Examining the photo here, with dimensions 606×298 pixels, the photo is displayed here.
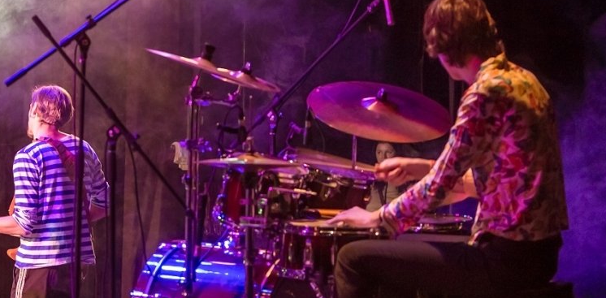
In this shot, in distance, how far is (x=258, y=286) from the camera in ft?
21.1

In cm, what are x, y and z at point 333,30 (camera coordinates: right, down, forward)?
(24, -96, 927)

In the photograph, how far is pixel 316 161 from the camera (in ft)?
15.9

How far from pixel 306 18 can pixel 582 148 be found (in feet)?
7.86

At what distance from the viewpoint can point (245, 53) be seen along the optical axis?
9.11 meters

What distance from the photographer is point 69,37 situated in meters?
5.17

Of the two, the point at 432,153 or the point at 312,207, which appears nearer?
the point at 312,207

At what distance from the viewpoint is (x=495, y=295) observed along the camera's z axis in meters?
4.47

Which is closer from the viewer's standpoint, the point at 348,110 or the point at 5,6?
the point at 348,110

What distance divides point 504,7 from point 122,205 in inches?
130

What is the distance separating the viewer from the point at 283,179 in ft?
18.5

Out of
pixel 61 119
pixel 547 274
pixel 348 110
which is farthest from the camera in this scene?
pixel 61 119

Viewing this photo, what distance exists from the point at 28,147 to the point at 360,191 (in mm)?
1925

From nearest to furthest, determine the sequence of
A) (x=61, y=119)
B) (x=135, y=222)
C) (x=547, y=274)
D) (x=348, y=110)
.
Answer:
(x=547, y=274) < (x=348, y=110) < (x=61, y=119) < (x=135, y=222)

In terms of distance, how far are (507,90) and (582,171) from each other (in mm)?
4696

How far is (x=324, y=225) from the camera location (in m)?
4.65

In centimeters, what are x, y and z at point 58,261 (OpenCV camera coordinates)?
(-138, 64, 639)

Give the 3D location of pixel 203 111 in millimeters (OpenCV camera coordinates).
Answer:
(-787, -296, 8999)

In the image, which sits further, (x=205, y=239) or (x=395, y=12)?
(x=395, y=12)

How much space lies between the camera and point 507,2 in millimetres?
8791

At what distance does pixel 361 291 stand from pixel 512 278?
63 cm

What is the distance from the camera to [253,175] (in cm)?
561

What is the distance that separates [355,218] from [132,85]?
466cm
